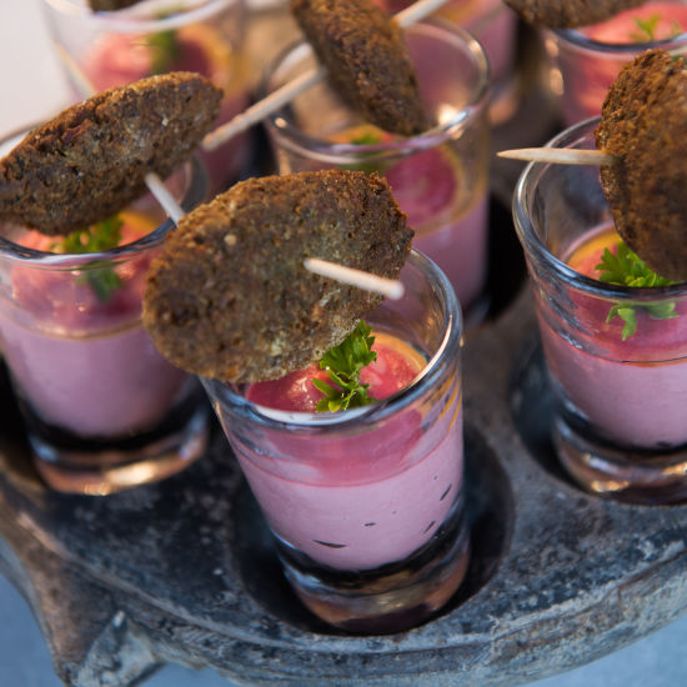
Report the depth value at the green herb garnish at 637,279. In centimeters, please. 30.0 centimeters.
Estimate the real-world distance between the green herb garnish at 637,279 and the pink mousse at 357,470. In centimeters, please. 6.6 centimeters.
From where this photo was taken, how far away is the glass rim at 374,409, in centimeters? 27.7 centimeters.
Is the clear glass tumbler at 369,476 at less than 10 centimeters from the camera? Nope.
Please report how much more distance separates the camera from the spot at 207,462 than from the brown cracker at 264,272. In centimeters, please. 8.2 centimeters.
